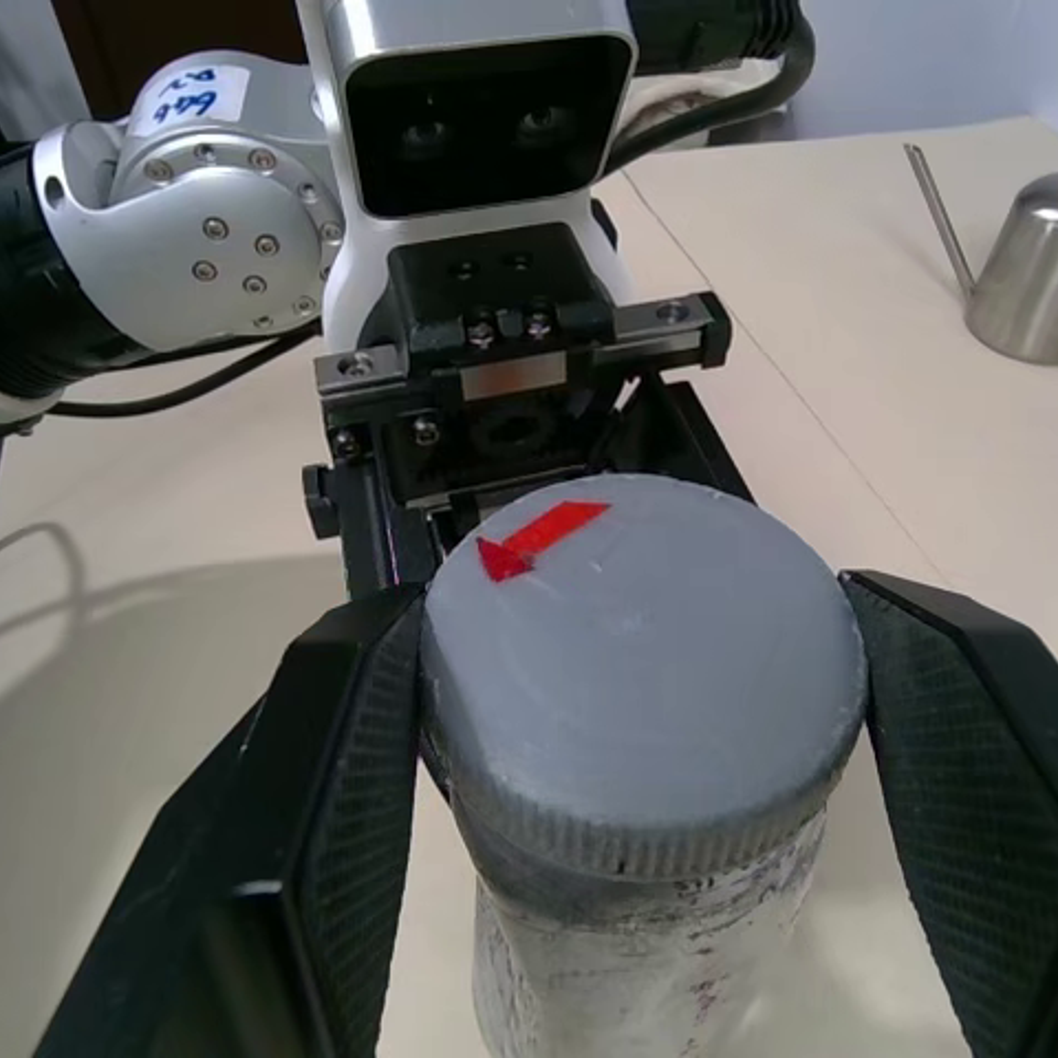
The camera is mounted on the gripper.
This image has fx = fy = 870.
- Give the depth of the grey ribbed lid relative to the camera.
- 0.088 m
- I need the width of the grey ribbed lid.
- 0.047 m
